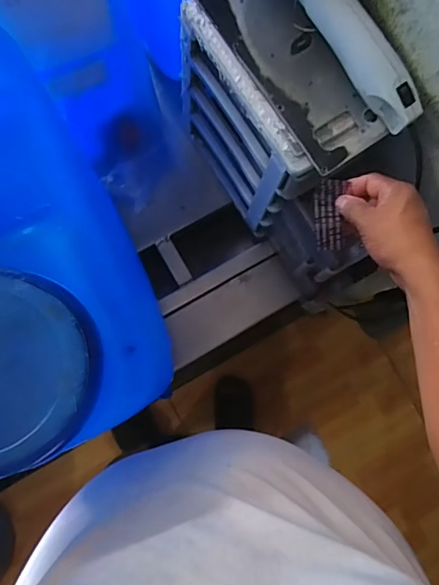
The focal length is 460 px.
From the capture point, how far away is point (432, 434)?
37.9cm

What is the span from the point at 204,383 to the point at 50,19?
1.07 metres

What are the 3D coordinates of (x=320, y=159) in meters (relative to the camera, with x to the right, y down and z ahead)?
(0.105, -0.137, 0.483)

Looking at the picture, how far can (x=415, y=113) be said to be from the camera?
1.526ft

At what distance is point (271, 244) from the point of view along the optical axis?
74.0 cm

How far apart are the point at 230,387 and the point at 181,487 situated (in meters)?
1.01

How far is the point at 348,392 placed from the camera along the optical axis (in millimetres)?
1350

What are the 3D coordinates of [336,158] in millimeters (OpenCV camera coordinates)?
(122, -138, 485)

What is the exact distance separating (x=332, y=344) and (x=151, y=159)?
32.98 inches

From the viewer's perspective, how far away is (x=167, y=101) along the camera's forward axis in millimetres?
769

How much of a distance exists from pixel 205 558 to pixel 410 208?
13.21 inches

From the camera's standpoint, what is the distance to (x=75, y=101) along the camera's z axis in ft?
1.79

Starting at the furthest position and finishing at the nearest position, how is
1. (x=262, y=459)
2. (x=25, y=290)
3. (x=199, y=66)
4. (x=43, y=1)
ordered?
1. (x=199, y=66)
2. (x=43, y=1)
3. (x=262, y=459)
4. (x=25, y=290)

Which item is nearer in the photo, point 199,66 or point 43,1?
point 43,1

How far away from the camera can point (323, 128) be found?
1.616 feet

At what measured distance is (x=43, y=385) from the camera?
10.56 inches

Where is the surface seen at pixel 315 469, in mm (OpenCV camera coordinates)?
(85, 156, 395)

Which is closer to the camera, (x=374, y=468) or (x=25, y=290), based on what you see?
(x=25, y=290)

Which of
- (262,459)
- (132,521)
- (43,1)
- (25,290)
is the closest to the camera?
(25,290)

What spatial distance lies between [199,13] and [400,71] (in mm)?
217

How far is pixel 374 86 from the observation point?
469 millimetres

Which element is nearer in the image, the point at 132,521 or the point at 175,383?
the point at 132,521

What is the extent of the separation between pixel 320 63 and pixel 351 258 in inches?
8.50
